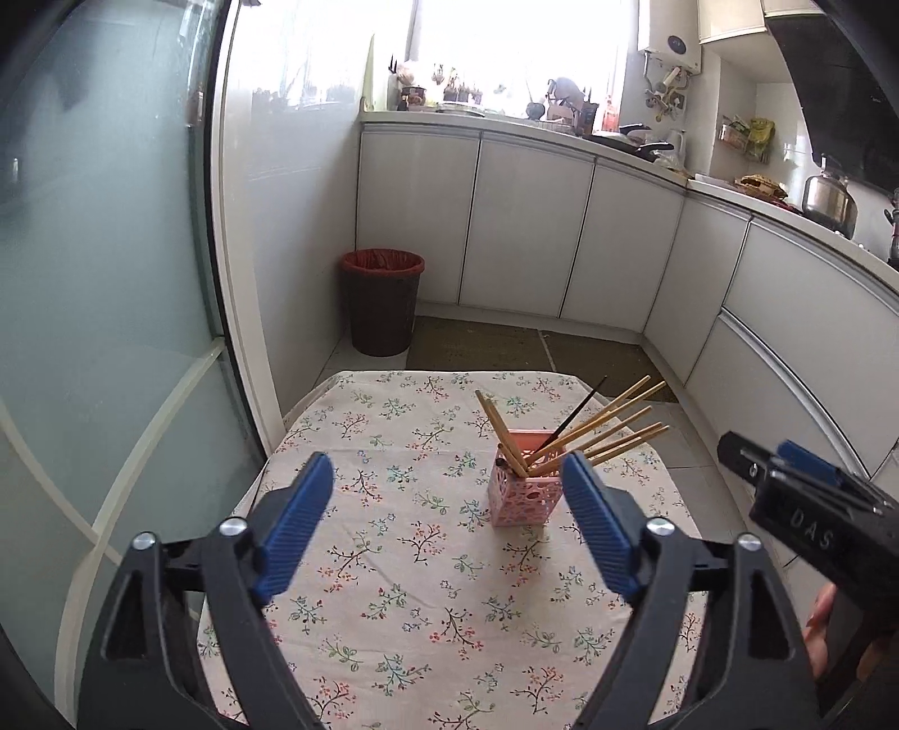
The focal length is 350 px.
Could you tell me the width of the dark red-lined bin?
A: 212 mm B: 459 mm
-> A
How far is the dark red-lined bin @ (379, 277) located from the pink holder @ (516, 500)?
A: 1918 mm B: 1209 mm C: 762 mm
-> C
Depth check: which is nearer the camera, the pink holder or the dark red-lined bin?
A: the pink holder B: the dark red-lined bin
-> A
